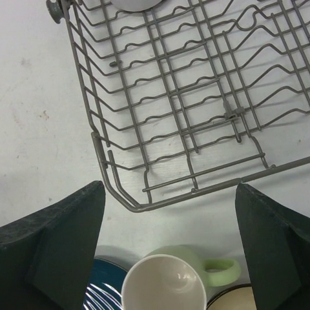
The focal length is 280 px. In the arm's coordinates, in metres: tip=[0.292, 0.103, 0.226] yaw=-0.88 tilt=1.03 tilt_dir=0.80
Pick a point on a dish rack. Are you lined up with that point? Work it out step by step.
Dish rack: pixel (213, 83)
Spot straight below the gripper: (197, 193)
Error right in the picture ≈ 0.018 m
Error up in the picture ≈ 0.149 m
Picture right, in the arm's axes = (cos(yaw), sin(yaw)) = (cos(-0.88), sin(-0.88)) = (0.637, -0.771)
Picture up, in the arm's axes = (-sin(yaw), cos(yaw)) = (0.771, 0.637)
Move = error right * picture right + error up * picture up = 0.018 * (0.637, -0.771) + 0.149 * (0.771, 0.637) = (0.126, 0.081) m
Target = tip + move = (0.292, 0.103) + (0.126, 0.081) = (0.418, 0.184) m
Distance to move = sqrt(0.126^2 + 0.081^2) = 0.150 m
Lined up (within 0.02 m)? 0.150 >= 0.02, so no
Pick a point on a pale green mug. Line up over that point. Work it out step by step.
Pale green mug: pixel (165, 284)
Spot straight below the gripper: (197, 193)
Error right in the picture ≈ -0.035 m
Error up in the picture ≈ -0.097 m
Picture right, in the arm's axes = (cos(yaw), sin(yaw)) = (cos(-0.88), sin(-0.88)) = (0.637, -0.771)
Picture up, in the arm's axes = (-sin(yaw), cos(yaw)) = (0.771, 0.637)
Move = error right * picture right + error up * picture up = -0.035 * (0.637, -0.771) + (-0.097) * (0.771, 0.637) = (-0.097, -0.035) m
Target = tip + move = (0.292, 0.103) + (-0.097, -0.035) = (0.195, 0.068) m
Distance to move = sqrt((-0.097)^2 + (-0.035)^2) = 0.103 m
Already lined up (within 0.02 m)? 0.103 >= 0.02, so no
